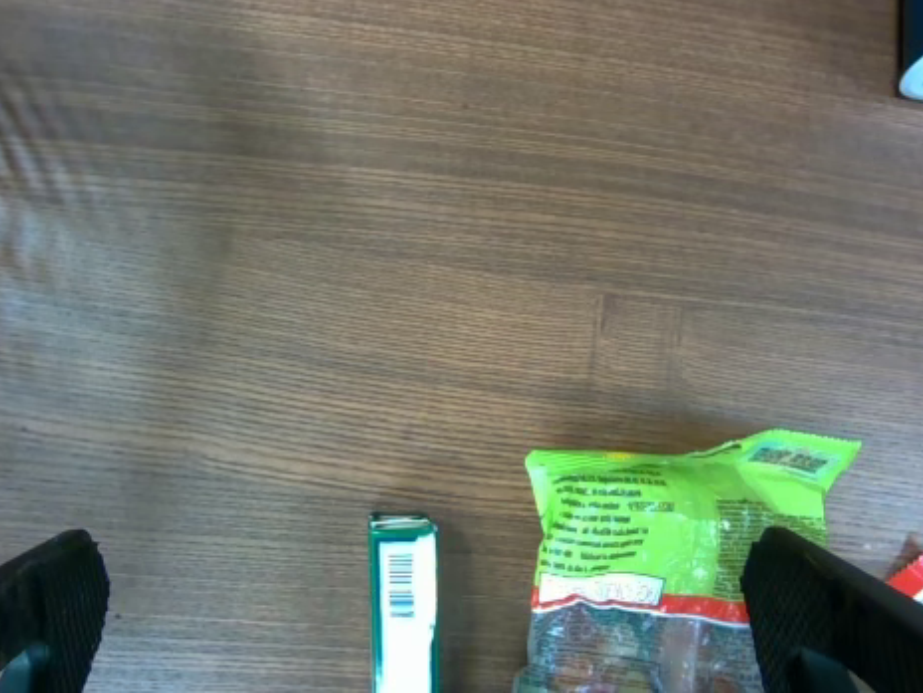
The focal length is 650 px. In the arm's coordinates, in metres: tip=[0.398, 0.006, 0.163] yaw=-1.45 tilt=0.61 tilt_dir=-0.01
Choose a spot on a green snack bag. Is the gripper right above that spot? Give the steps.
Green snack bag: pixel (655, 520)
Going straight down, the gripper lands at: (386, 477)
Error right in the image ≈ 0.099 m
Error up in the image ≈ -0.012 m
Image right, in the arm's axes = (cos(yaw), sin(yaw)) = (cos(-1.45), sin(-1.45)) = (0.121, -0.993)
Image up, in the arm's axes = (-sin(yaw), cos(yaw)) = (0.993, 0.121)
Move = error right × image right + error up × image up = 0.099 × (0.121, -0.993) + (-0.012) × (0.993, 0.121) = (0.000, -0.100) m
New position = tip + move = (0.398, 0.006) + (0.000, -0.100) = (0.398, -0.094) m
Length of the move = √(0.000² + (-0.100)²) = 0.100 m
Lined up (within 0.02 m)? 0.100 ≥ 0.02, so no
